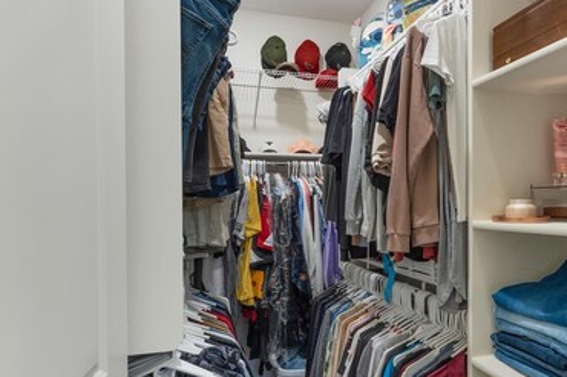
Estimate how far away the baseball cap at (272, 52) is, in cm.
267.4
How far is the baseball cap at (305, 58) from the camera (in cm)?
277.0
